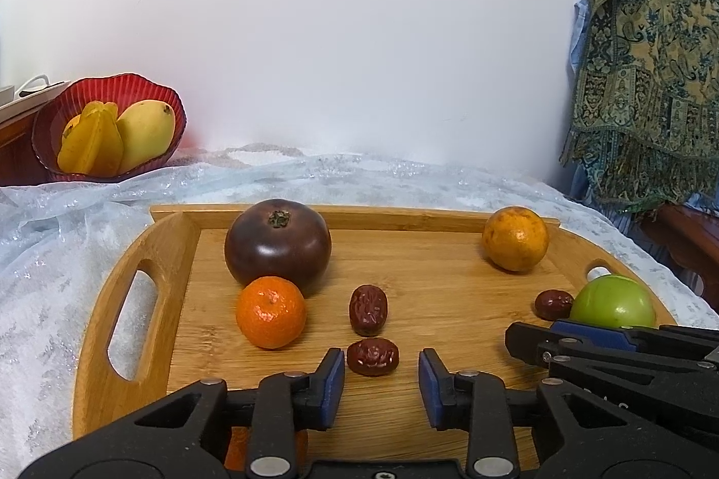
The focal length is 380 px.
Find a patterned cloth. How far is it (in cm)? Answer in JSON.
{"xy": [656, 80], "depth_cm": 55.6}
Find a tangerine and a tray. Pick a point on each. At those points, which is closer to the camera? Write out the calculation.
Tangerine: at (271, 310), depth ≈ 17.6 cm
Tray: at (452, 303), depth ≈ 24.8 cm
Depths: 17.6 < 24.8
Closer: tangerine
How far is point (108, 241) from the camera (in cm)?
24.6
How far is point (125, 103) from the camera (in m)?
0.406
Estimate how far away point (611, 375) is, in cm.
11.0
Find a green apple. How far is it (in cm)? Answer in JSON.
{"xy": [611, 300], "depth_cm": 19.1}
